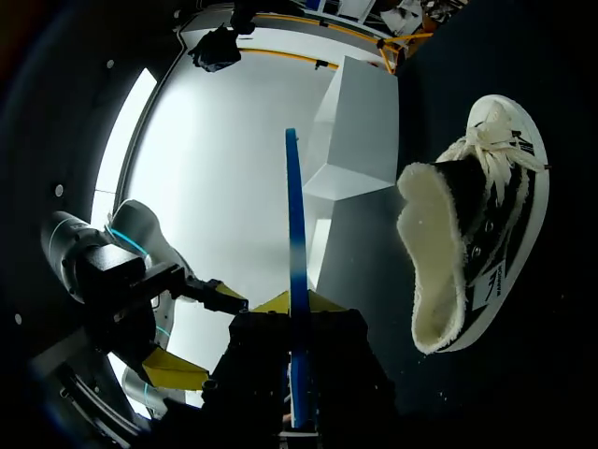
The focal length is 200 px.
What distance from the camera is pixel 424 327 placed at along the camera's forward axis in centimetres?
14.9

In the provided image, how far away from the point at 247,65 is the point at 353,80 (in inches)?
71.76

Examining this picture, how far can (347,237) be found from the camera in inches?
21.12

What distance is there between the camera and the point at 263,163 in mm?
1536

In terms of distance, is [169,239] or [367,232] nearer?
[367,232]

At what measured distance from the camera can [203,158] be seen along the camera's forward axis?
4.868ft

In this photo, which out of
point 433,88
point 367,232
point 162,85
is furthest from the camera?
point 162,85

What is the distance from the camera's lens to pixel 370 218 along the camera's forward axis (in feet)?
1.381

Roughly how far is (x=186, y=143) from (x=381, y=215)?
5.750ft

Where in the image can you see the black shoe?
[472,252]

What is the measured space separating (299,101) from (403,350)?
183.3cm

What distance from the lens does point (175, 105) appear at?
4.693 ft

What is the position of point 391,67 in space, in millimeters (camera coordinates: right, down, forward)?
(910, -1534, 1355)

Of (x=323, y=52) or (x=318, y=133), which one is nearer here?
(x=318, y=133)

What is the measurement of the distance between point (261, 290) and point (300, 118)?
1503 millimetres

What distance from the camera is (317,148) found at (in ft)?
2.201

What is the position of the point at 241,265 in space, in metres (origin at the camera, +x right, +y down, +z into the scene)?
(-0.481, 0.351, 1.541)

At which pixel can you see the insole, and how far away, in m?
(294,234), 0.097 m

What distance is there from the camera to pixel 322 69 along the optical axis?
1519mm
